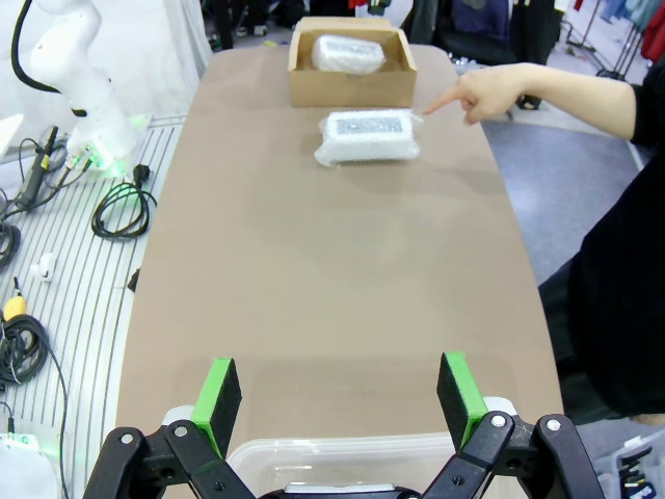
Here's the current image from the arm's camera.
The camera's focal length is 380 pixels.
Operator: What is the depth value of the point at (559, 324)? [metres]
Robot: roughly 0.642 m
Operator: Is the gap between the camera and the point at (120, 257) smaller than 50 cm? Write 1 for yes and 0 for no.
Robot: 0
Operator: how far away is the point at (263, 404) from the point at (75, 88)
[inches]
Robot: roughly 28.9 in
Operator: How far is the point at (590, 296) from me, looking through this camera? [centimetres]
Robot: roughly 55.0 cm
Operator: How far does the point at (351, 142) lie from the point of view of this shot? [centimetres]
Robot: roughly 59.0 cm
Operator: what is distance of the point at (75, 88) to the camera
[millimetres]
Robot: roughly 615 mm
